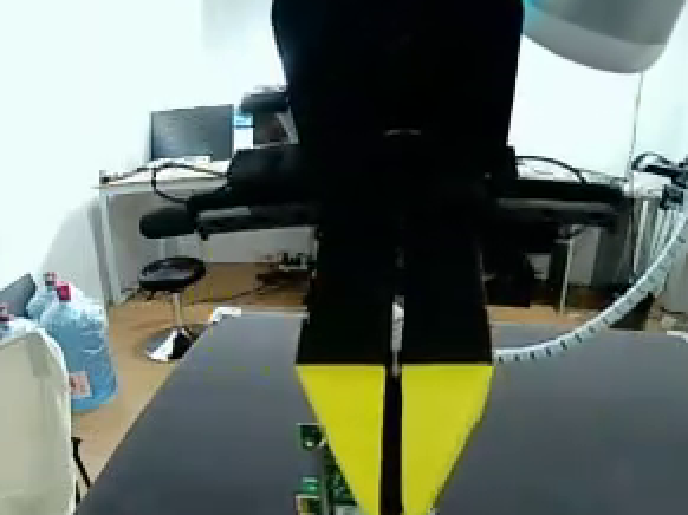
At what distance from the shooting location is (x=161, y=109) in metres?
3.14

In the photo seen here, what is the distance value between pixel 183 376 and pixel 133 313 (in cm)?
240.7

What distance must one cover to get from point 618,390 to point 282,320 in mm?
436

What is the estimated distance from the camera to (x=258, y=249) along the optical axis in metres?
3.23

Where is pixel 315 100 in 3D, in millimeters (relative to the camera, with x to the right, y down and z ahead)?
(-10, -50, 151)

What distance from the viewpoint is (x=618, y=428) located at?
1.358 ft

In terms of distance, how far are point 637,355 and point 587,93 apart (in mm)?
2598

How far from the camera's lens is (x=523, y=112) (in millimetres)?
2731

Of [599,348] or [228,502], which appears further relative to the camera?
[599,348]

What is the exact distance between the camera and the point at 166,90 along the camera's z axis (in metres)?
3.10

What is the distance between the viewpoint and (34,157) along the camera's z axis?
6.908 feet

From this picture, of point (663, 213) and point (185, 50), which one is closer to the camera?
point (663, 213)

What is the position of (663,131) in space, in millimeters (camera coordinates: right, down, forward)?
(1892, -903, 2570)

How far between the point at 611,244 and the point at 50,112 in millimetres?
3153

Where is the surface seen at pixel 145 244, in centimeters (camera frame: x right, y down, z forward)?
(-127.8, -13.7, 304.7)

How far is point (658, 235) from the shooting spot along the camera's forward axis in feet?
7.46

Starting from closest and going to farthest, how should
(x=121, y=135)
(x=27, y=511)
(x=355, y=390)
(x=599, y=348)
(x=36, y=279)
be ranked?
(x=355, y=390), (x=599, y=348), (x=27, y=511), (x=36, y=279), (x=121, y=135)

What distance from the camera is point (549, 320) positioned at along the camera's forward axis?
2.44 meters

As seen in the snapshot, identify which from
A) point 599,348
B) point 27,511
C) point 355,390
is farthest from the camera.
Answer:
point 27,511

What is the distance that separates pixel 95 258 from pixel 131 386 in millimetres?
1055

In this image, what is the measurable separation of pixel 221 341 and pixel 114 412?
4.799 ft

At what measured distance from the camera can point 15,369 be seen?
34.70 inches
